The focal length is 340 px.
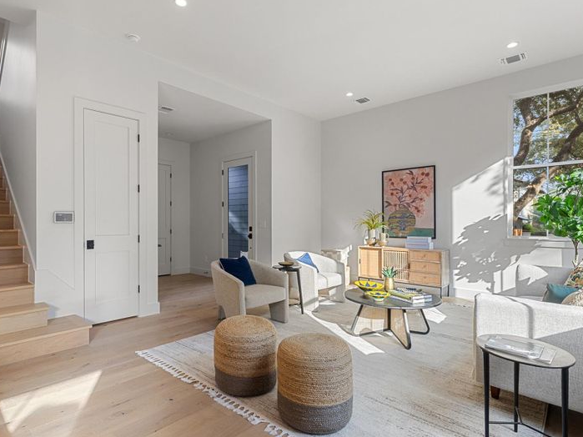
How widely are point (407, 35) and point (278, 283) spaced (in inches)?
125

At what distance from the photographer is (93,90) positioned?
12.1 ft

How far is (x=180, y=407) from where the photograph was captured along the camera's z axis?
6.99 ft

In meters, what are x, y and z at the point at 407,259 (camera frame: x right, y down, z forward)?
(1.83, 0.66, 5.56)

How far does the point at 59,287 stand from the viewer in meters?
3.38

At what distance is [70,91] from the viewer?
11.5 feet

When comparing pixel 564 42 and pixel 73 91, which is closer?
pixel 73 91

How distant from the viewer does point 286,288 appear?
3.93 meters

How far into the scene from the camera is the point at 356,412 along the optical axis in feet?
7.04

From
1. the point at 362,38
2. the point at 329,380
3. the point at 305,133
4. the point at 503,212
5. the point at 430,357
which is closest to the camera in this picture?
the point at 329,380

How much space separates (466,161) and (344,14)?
3.09 meters

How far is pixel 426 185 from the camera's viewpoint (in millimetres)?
5752

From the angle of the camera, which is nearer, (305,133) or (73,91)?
(73,91)

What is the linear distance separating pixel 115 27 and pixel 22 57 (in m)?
1.20

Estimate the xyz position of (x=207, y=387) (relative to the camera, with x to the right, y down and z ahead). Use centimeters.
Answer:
(-61, 121, 240)

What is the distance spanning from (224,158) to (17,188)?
3.57m

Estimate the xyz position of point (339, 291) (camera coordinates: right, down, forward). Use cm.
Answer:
(68, 107, 504)

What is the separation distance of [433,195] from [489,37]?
2356 mm

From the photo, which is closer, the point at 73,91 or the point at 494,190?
the point at 73,91

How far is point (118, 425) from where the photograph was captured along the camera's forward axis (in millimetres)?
1914

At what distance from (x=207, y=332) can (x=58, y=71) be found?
3.15 metres

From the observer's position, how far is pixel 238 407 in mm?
2151

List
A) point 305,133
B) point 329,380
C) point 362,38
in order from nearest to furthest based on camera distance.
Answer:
point 329,380 → point 362,38 → point 305,133
